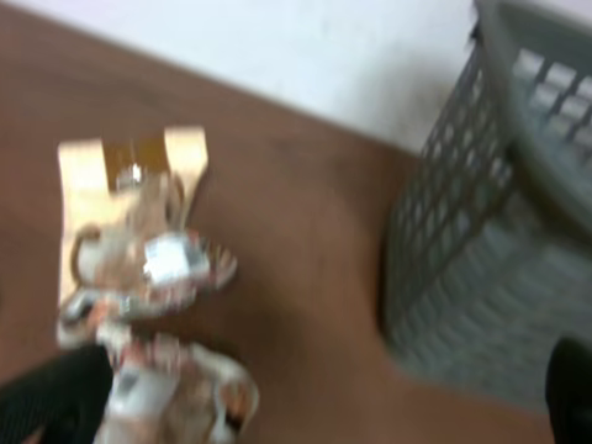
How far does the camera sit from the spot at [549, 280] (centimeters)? roughly 22.0cm
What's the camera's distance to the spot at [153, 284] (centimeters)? roughly 35.2cm
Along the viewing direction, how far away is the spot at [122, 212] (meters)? roughly 0.423m
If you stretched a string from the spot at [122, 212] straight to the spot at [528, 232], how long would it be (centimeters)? roughly 37.3cm
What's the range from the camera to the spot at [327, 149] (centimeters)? roughly 59.7cm
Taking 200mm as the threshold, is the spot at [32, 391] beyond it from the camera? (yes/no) no
